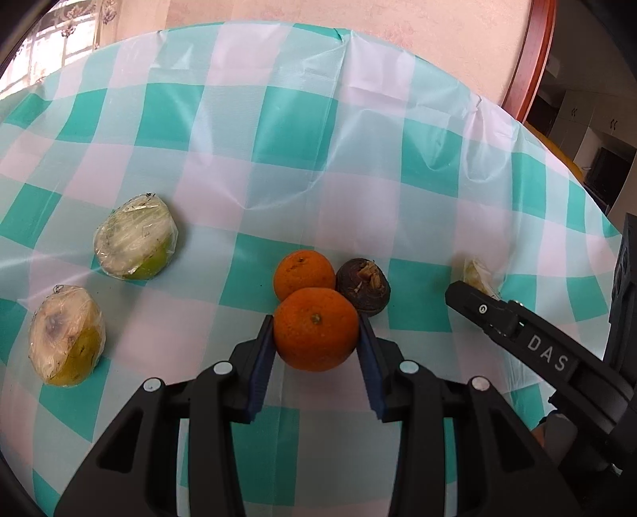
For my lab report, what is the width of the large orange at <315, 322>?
About 3.7 cm.

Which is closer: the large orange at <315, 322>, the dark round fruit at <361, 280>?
The large orange sits closer.

